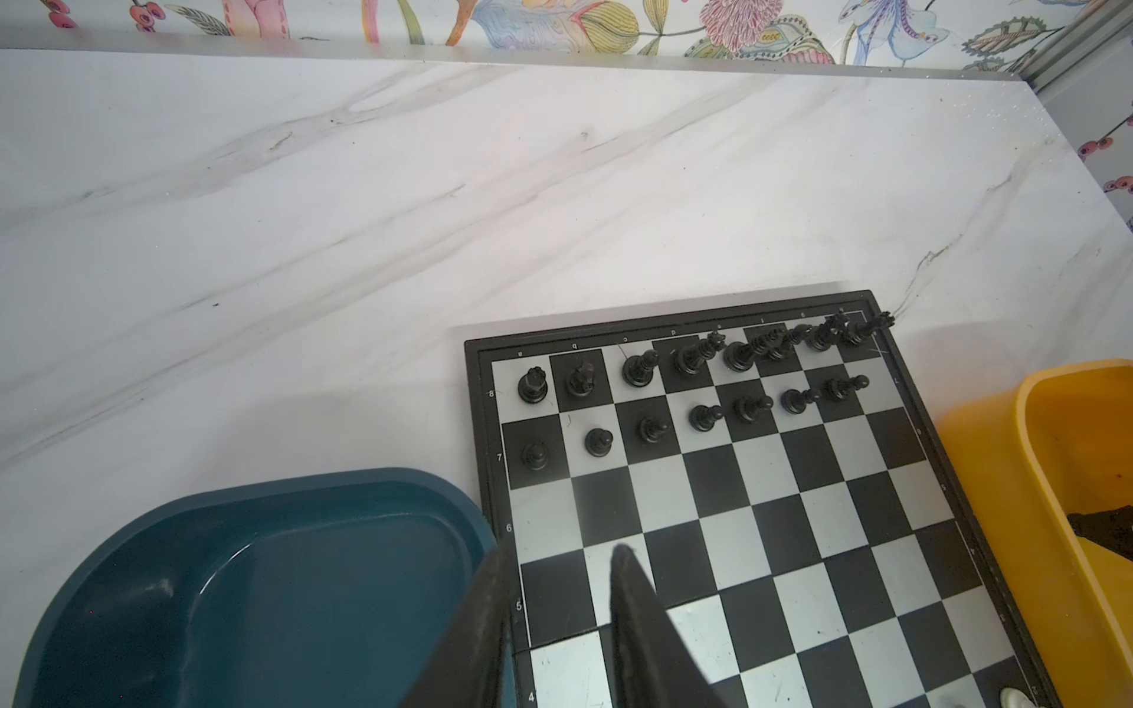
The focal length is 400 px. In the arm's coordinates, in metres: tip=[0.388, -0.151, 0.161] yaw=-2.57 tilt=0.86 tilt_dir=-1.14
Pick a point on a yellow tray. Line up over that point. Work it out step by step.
Yellow tray: pixel (1032, 478)
Spot straight below the gripper: (517, 542)
Offset right in the image ≈ 0.296 m
Offset up in the image ≈ 0.028 m
Image right, in the arm's axes = (cos(yaw), sin(yaw)) = (cos(-2.57), sin(-2.57)) = (-0.841, -0.541)
Image up, in the arm's axes = (-sin(yaw), cos(yaw)) = (0.541, -0.841)
Move = offset right × image right + offset up × image up = 0.296 × (-0.841, -0.541) + 0.028 × (0.541, -0.841) = (-0.234, -0.184) m
Goal = tip + move = (0.388, -0.151) + (-0.234, -0.184) = (0.154, -0.335) m
Distance to move = √((-0.234)² + (-0.184)²) = 0.298 m
Lined up before the move (within 0.02 m)? 0.298 ≥ 0.02, so no
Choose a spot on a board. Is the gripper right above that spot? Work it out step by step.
Board: pixel (796, 524)
Spot straight below the gripper: (517, 542)
Offset right in the image ≈ 0.170 m
Offset up in the image ≈ 0.006 m
Image right, in the arm's axes = (cos(yaw), sin(yaw)) = (cos(-2.57), sin(-2.57)) = (-0.841, -0.541)
Image up, in the arm's axes = (-sin(yaw), cos(yaw)) = (0.541, -0.841)
Move = offset right × image right + offset up × image up = 0.170 × (-0.841, -0.541) + 0.006 × (0.541, -0.841) = (-0.140, -0.097) m
Goal = tip + move = (0.388, -0.151) + (-0.140, -0.097) = (0.248, -0.248) m
Distance to move = √((-0.140)² + (-0.097)²) = 0.170 m
Lined up (within 0.02 m)? 0.170 ≥ 0.02, so no
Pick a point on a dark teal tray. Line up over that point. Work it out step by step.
Dark teal tray: pixel (273, 593)
Spot straight below the gripper: (517, 542)
Offset right in the image ≈ -0.123 m
Offset up in the image ≈ -0.021 m
Image right, in the arm's axes = (cos(yaw), sin(yaw)) = (cos(-2.57), sin(-2.57)) = (-0.841, -0.541)
Image up, in the arm's axes = (-sin(yaw), cos(yaw)) = (0.541, -0.841)
Move = offset right × image right + offset up × image up = -0.123 × (-0.841, -0.541) + (-0.021) × (0.541, -0.841) = (0.092, 0.084) m
Goal = tip + move = (0.388, -0.151) + (0.092, 0.084) = (0.480, -0.067) m
Distance to move = √(0.092² + 0.084²) = 0.125 m
Lined up before the move (within 0.02 m)? 0.125 ≥ 0.02, so no
